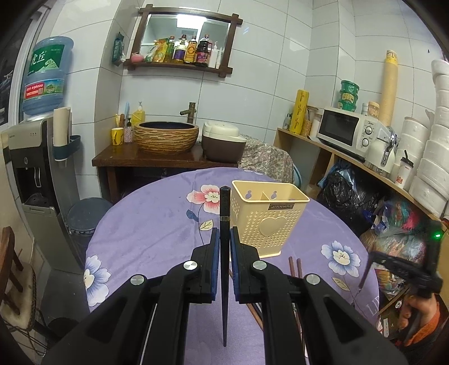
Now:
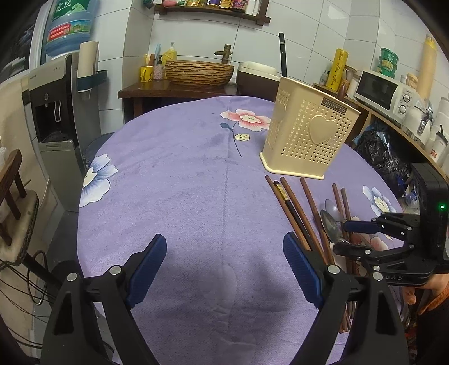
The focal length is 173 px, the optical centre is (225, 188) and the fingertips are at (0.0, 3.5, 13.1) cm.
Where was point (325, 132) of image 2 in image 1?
[275, 226]
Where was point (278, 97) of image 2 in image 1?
[231, 201]
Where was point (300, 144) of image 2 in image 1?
[253, 239]
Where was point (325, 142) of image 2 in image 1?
[276, 232]
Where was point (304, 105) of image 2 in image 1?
[252, 215]
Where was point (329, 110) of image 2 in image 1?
[277, 211]
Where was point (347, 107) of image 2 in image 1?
[294, 202]
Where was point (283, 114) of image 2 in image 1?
[235, 221]
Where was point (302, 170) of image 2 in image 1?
[258, 254]
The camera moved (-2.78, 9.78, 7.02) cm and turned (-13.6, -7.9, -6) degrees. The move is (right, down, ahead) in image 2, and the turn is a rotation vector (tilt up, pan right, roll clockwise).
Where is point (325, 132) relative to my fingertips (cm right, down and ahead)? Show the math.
In image 1: (275, 226)
Lens distortion: too large to triangulate
Estimated depth ≈ 22.6 cm
Right of the camera ≈ 15.7 cm
Down from the camera ≈ -8.8 cm
From the fingertips = (right, down, depth) - fingertips = (15.7, -8.8, 22.6) - (0.0, 3.5, 13.1) = (15.7, -12.3, 9.5) cm
Between the fingers? no
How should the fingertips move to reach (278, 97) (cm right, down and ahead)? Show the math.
In image 1: (231, 201)
Lens distortion: too large to triangulate
Estimated depth ≈ 23.4 cm
Right of the camera ≈ 8.4 cm
Down from the camera ≈ -14.3 cm
From the fingertips = (right, down, depth) - fingertips = (8.4, -14.3, 23.4) - (0.0, 3.5, 13.1) = (8.4, -17.8, 10.3) cm
Between the fingers? no
